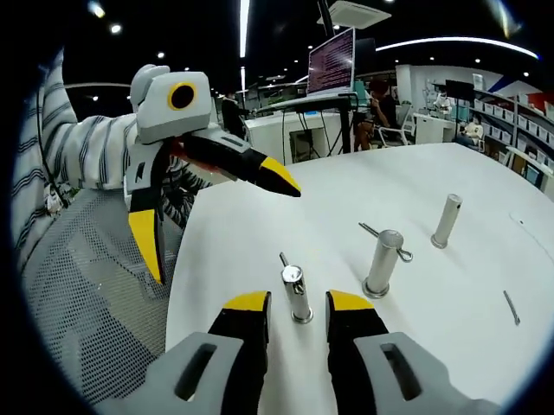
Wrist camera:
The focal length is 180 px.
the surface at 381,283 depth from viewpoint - 5.1 in.
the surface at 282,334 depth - 5.0 in.
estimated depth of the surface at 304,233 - 9.3 in.
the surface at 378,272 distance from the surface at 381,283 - 0.5 in.
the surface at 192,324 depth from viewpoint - 5.4 in.
